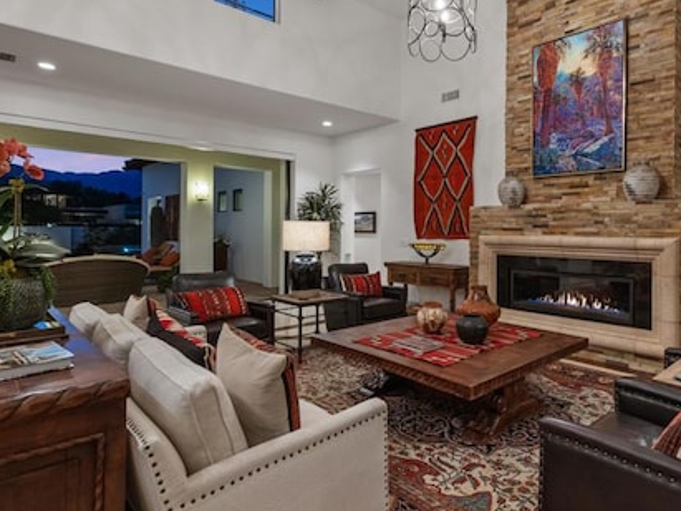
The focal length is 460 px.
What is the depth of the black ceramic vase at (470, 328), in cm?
296.8
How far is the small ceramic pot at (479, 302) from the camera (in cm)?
323.9
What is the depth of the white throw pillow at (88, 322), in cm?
204.3
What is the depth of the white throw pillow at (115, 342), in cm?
171.3
